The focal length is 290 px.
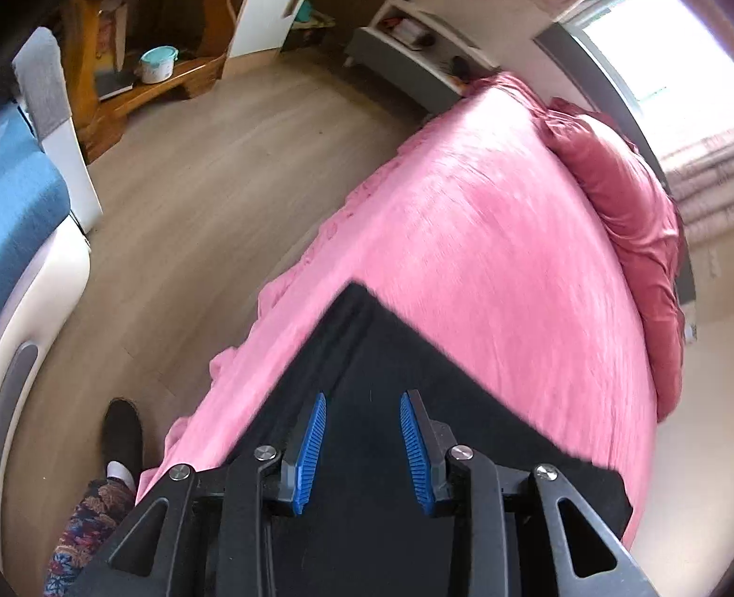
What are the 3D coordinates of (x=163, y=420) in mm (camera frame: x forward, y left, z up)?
(424, 395, -228)

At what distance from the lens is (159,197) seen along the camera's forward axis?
1.781ft

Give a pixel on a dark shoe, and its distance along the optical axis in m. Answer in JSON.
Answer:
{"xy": [124, 434], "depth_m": 0.322}

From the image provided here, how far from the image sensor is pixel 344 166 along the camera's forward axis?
81.8cm

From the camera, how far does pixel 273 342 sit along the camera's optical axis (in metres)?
0.168

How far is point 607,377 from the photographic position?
34.6cm

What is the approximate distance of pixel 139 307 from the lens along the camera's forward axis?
464 mm

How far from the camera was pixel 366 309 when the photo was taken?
0.185 m

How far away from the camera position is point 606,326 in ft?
1.296

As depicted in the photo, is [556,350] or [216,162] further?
[216,162]

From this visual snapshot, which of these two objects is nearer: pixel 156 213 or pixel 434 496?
pixel 434 496

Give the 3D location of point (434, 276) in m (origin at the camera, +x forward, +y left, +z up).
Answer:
(0.215, -0.051, 0.017)

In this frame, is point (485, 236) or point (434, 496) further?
point (485, 236)

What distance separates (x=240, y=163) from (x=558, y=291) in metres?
0.769

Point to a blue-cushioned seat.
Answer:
(20, 203)

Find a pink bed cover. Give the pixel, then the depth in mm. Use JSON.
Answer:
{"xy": [487, 255], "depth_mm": 253}

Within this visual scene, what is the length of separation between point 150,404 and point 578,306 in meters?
0.750

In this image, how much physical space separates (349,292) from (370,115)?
1062 mm

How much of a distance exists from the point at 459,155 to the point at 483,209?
0.085 m

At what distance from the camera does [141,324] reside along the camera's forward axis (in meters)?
0.456

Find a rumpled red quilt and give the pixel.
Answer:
[628,203]
